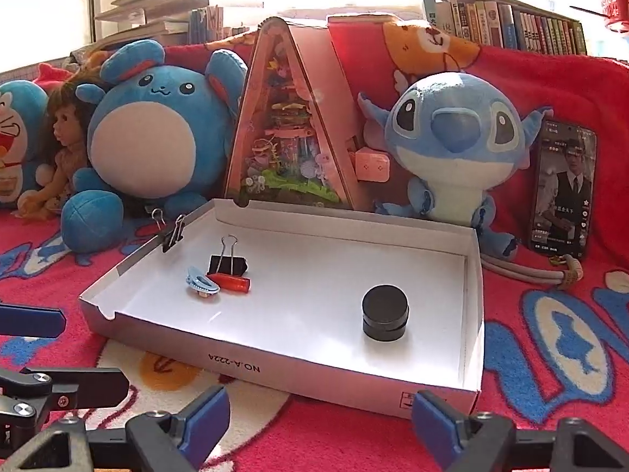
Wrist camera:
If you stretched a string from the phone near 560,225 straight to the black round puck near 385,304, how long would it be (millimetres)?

274 mm

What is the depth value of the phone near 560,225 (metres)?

0.412 m

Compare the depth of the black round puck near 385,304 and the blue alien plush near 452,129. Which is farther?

the blue alien plush

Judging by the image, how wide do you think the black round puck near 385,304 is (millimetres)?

33 mm

